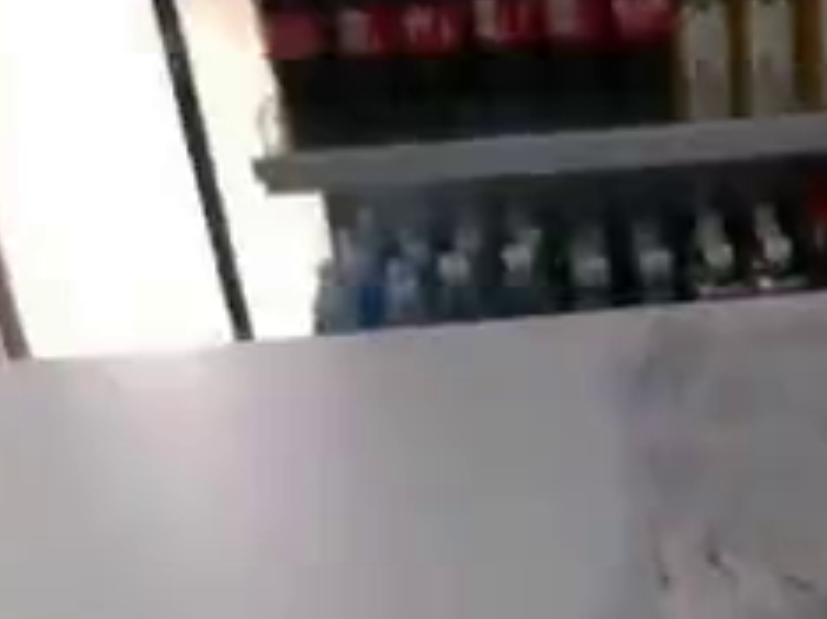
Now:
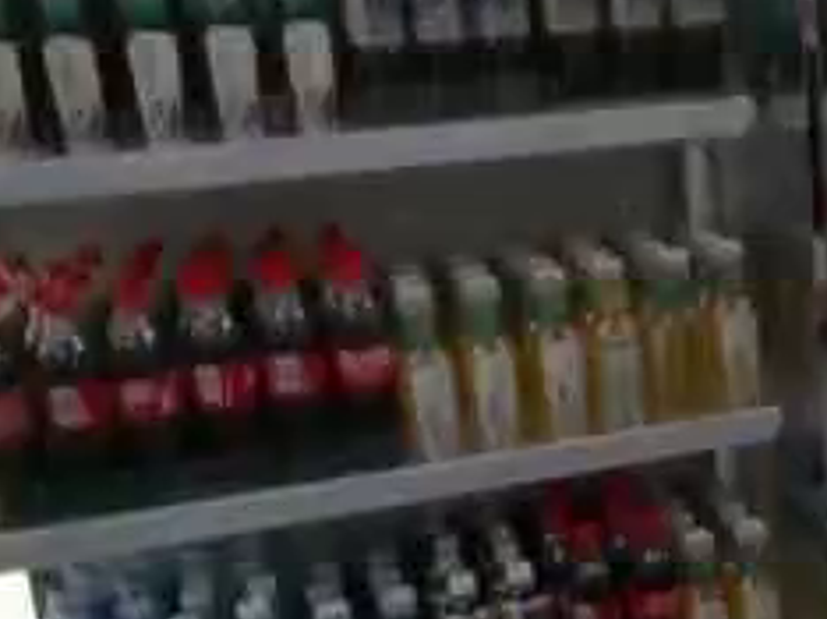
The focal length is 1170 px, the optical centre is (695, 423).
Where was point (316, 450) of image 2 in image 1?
[586, 97]
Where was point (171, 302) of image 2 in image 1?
out of view
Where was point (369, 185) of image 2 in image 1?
out of view
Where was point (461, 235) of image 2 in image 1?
out of view
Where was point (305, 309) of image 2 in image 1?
out of view
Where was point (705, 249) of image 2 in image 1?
out of view
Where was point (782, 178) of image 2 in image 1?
out of view
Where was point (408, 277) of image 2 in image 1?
out of view
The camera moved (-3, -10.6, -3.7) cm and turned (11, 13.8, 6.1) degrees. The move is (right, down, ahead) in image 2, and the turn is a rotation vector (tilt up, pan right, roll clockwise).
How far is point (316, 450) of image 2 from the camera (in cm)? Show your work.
Same point in image 1: (586, 97)
Lens distortion: small
Without the rotation = (586, 97) rotated by (-11, -13.8, -6.1) degrees = (274, 348)
Disparity in y = 348 - 450 = -102 px
Pixels from centre = 348 - 423 = -75 px
Depth = (focal length * move down - pixels from centre * move ahead) / disparity = (1170 * (-10.6) - (-75) * (-3.7)) / (-102) = (-12402 - 277.5) / (-102) = -12679.5 / (-102) = 124.3 cm
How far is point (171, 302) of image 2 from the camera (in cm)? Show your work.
Same point in image 1: out of view, so can't triangulate
Depth by eye ~ 121.8 cm
